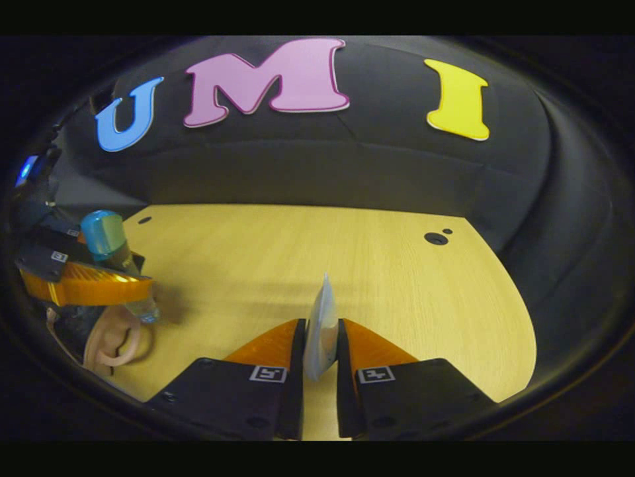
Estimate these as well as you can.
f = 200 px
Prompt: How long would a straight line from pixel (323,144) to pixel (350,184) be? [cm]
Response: 13.3 centimeters

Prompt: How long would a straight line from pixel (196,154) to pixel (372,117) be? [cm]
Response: 45.8 centimeters

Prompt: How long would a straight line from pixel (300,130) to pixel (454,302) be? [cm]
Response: 47.4 centimeters

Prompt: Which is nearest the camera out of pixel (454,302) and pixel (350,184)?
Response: Pixel (454,302)

